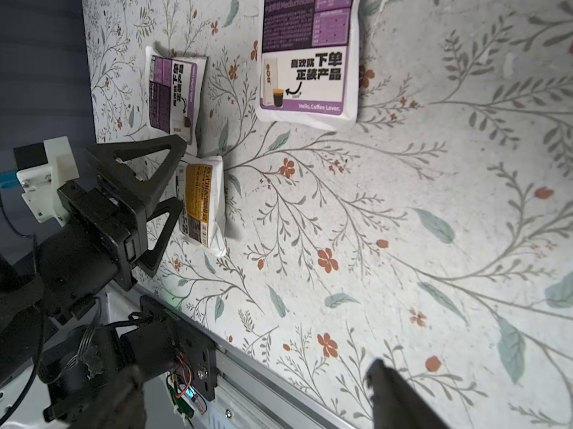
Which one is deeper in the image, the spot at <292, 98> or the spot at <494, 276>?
The spot at <292, 98>
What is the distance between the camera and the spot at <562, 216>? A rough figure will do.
Approximately 6 in
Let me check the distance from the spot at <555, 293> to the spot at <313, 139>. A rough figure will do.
Approximately 6 in
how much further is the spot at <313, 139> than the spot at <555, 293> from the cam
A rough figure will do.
Approximately 3 in
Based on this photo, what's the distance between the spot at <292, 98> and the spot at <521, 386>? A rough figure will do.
Approximately 8 in
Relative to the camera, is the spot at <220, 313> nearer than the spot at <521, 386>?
No
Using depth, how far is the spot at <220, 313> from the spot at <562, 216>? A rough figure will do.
Approximately 12 in
